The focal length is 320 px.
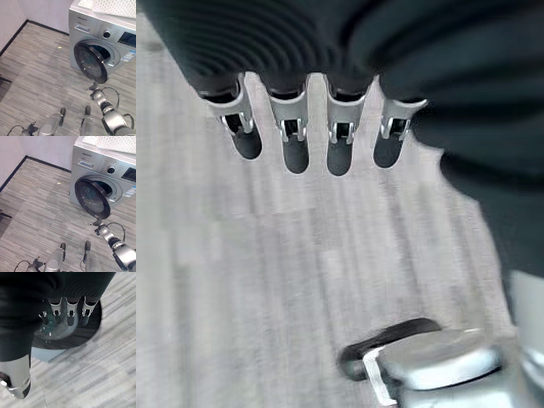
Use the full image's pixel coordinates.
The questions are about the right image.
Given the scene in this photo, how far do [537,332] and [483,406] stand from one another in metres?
0.11

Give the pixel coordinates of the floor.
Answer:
(198, 289)

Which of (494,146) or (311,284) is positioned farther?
(311,284)

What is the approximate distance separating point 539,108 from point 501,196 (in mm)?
21

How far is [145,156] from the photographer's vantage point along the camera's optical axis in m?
0.60

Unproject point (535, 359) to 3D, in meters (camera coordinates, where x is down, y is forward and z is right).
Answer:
(0.064, 0.132, 0.080)

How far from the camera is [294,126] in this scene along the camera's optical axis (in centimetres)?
15.6

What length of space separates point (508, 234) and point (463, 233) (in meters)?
0.49

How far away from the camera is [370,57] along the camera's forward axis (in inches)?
2.62

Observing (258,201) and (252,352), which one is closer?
(252,352)

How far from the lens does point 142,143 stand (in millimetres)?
612

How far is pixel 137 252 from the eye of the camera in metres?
0.54

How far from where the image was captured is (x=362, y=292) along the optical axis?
524 millimetres

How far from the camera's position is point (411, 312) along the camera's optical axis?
20.27 inches

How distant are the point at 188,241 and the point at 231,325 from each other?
0.16 m

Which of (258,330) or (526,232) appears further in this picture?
(258,330)

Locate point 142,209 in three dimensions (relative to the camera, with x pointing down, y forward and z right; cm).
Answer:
(1.0, 56.6, -35.8)

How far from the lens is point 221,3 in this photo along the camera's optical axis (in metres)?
0.06
